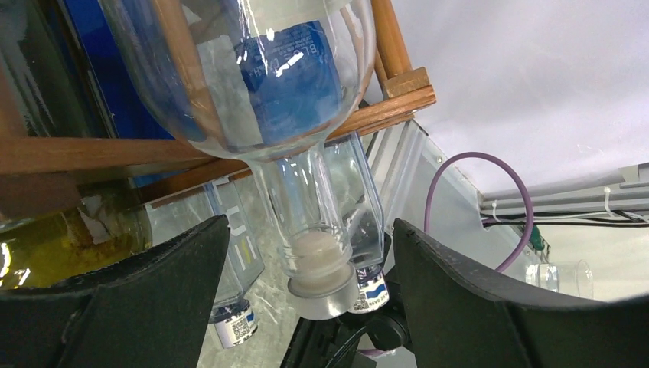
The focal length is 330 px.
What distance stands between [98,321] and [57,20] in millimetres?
137

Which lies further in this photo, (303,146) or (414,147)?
(414,147)

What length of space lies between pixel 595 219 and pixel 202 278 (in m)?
0.584

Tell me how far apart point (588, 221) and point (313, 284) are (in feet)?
1.763

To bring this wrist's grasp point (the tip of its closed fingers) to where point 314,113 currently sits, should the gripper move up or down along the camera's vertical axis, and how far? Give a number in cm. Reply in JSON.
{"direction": "up", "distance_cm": 4.3}

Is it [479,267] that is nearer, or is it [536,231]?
[479,267]

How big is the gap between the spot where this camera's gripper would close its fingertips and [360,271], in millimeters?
88

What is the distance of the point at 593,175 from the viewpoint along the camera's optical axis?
49.3cm

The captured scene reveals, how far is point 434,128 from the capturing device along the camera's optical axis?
524 mm

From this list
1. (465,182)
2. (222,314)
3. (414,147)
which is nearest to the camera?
(222,314)

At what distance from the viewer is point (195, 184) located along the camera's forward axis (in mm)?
166

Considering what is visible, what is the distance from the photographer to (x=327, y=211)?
14.6 cm

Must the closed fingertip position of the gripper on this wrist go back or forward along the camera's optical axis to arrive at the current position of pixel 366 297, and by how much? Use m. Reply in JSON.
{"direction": "forward", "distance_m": 0.073}

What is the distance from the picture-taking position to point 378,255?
0.680 feet

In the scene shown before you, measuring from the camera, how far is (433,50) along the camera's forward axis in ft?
1.333

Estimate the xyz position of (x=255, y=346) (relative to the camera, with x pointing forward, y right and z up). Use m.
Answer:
(0.328, -0.068, -0.159)

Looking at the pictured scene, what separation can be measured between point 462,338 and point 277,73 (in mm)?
89

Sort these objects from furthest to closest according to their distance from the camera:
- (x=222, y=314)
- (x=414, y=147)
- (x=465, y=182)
1. (x=465, y=182)
2. (x=414, y=147)
3. (x=222, y=314)

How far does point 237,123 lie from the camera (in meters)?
0.110

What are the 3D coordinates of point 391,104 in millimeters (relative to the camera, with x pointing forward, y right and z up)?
(156, 32, 39)

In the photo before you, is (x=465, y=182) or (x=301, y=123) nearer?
(x=301, y=123)

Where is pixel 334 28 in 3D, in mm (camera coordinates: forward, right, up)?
(112, 4, 53)

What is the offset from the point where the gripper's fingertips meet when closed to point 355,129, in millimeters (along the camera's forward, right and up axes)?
(16, 22, 45)

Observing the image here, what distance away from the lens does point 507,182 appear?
1.885ft

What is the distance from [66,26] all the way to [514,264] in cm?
75.0

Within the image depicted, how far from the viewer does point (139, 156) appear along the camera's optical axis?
0.106 metres
